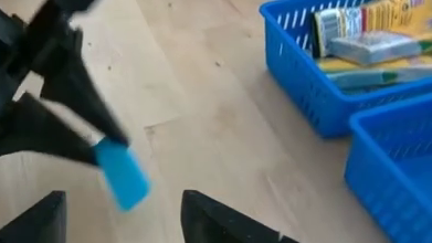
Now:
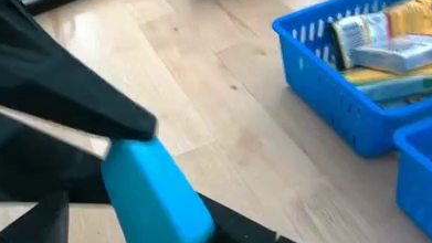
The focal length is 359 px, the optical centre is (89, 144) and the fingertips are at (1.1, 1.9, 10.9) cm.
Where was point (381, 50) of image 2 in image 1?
[353, 42]
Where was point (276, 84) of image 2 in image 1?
[257, 65]
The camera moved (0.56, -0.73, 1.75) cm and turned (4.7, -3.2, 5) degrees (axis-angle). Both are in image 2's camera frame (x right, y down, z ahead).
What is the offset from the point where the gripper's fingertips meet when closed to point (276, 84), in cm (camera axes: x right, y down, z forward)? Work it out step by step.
Same point in image 1: (257, 65)
Lens distortion: small
Corrected for the turn = (257, 65) rotated by (-4.7, 3.2, -5) degrees = (273, 78)
Disparity in y = 78 - 84 = -6 px, too small to triangulate
Depth ~ 29.6 cm
Right of the camera ~ 15.6 cm
Down from the camera ~ -5.0 cm
Offset = (right, down, depth) - fingertips = (15.6, -5.0, 29.6) - (1.1, 1.9, 10.9) = (14.5, -6.9, 18.7) cm
If I closed now, would that point be between the fingertips? no
